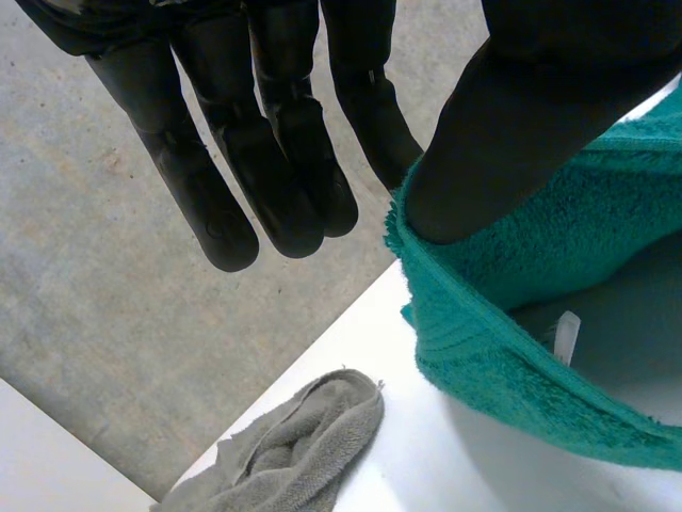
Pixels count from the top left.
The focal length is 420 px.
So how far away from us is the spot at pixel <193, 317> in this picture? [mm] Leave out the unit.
642
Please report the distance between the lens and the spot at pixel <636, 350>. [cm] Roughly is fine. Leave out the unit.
23
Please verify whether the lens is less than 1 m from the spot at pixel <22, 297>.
Yes.
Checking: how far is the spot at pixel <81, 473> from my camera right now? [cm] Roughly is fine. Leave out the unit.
56
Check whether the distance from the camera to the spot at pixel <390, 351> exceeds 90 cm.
No.
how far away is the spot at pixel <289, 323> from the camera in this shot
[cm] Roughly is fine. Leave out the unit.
68
